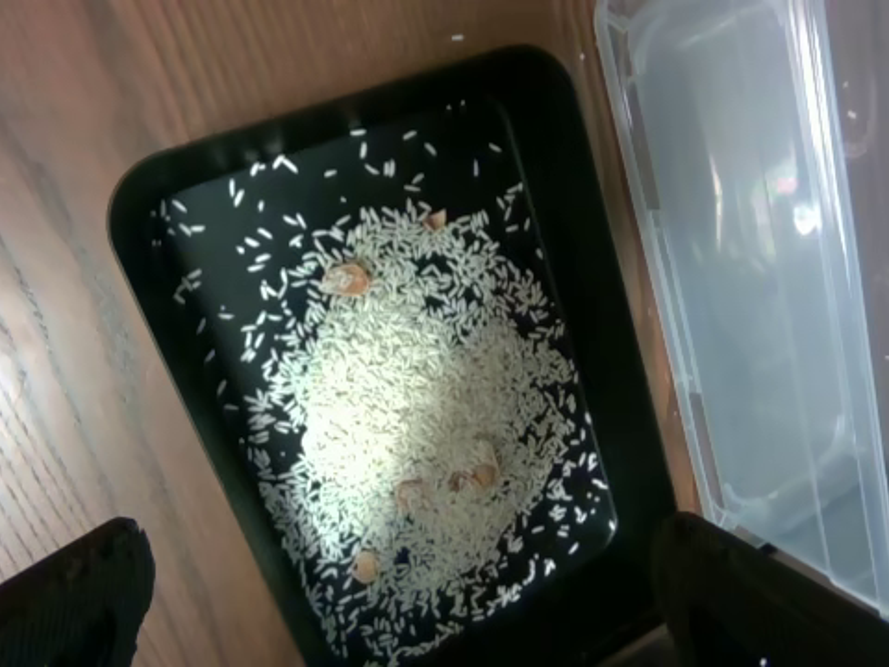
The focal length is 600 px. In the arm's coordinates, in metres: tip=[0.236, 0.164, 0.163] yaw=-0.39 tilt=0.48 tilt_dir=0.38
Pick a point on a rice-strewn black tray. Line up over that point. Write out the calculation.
Rice-strewn black tray: at (497, 100)
Where the gripper would land: (253, 360)
Gap right in the picture ≈ 0.111 m
Gap up in the picture ≈ 0.117 m
Picture right, in the arm's axes = (cos(yaw), sin(yaw)) = (cos(-0.39), sin(-0.39)) = (0.925, -0.380)
Picture up, in the arm's axes = (-sin(yaw), cos(yaw)) = (0.380, 0.925)
Move = gap right · picture right + gap up · picture up = 0.111 · (0.925, -0.380) + 0.117 · (0.380, 0.925) = (0.147, 0.066) m
Goal = tip + move = (0.236, 0.164) + (0.147, 0.066) = (0.383, 0.230) m
Distance to move = √(0.147² + 0.066²) = 0.161 m
Lined up before the move (within 0.02 m)? 0.161 ≥ 0.02, so no
